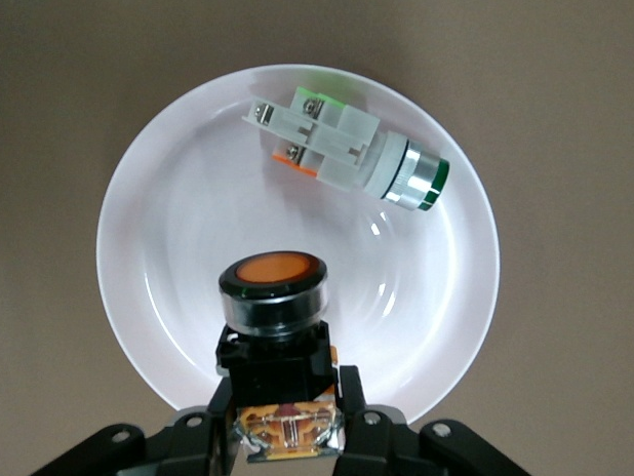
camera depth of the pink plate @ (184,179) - 0.190 metres
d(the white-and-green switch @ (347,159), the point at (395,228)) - 0.053 metres
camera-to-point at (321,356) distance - 0.129 metres
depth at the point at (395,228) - 0.190 metres
